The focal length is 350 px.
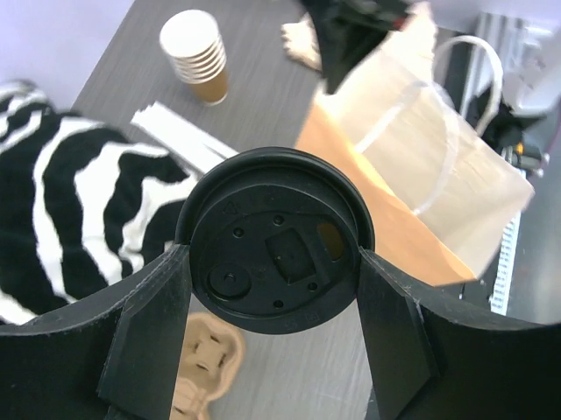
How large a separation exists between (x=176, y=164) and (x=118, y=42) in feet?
1.281

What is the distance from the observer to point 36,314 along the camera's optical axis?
1.412 feet

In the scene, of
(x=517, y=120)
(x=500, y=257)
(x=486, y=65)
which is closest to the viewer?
(x=517, y=120)

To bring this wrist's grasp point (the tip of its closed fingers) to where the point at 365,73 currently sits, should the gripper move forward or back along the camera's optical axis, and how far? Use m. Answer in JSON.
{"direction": "forward", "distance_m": 0.214}

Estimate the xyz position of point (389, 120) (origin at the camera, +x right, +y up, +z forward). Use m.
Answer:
(0.124, 0.105, 0.395)

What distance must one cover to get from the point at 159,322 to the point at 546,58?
0.524 m

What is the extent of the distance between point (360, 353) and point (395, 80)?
396 millimetres

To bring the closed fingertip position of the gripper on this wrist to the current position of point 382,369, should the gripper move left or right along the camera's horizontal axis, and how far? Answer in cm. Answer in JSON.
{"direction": "right", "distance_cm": 3.5}

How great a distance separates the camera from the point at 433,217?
0.428 meters

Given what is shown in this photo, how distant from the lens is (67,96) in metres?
0.690

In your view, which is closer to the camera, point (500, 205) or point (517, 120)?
point (500, 205)

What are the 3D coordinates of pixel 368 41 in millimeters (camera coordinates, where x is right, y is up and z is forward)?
(78, 152, 304)

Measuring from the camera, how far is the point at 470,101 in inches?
25.20

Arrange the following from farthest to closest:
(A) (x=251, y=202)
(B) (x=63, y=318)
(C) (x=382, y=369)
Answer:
1. (A) (x=251, y=202)
2. (C) (x=382, y=369)
3. (B) (x=63, y=318)

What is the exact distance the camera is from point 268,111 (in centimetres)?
67.0

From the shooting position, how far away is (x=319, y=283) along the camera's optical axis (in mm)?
144

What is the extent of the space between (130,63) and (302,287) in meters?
0.753

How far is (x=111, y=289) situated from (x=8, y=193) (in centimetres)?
47.6

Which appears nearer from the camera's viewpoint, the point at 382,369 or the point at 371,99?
the point at 382,369

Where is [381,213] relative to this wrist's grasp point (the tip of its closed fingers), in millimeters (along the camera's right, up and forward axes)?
(96, 16, 167)

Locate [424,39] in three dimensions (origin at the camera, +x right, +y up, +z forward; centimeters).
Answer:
(28.6, 34.4, 68.0)

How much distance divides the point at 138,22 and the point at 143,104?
0.730 ft

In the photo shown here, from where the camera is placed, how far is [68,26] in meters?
0.646

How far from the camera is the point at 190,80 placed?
59.2cm

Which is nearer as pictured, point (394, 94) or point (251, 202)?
point (251, 202)

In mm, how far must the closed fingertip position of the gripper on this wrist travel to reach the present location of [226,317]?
34

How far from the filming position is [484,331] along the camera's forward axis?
57 mm
